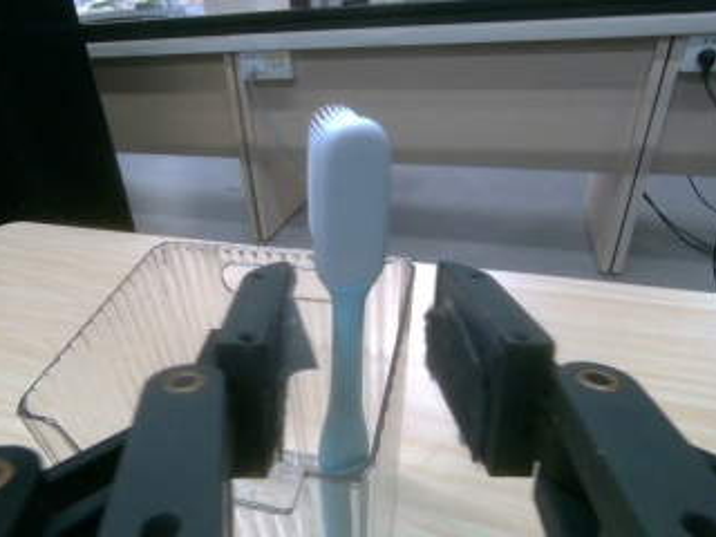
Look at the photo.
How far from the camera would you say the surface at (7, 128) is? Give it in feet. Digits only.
4

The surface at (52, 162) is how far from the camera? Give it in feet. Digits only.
4

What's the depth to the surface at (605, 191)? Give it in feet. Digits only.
5

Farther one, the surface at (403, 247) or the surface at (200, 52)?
surface at (403, 247)

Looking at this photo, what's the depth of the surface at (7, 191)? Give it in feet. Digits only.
4

